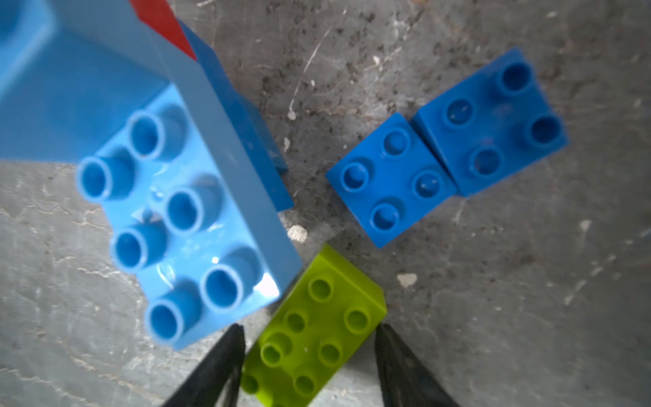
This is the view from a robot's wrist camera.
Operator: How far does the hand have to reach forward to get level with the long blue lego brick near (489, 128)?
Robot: 1.0 centimeters
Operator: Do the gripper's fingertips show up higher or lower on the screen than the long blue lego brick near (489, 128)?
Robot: Lower
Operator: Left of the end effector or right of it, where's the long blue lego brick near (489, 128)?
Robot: Right
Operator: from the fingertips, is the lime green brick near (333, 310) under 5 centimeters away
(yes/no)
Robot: Yes
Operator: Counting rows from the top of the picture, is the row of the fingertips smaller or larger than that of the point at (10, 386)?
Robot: Smaller
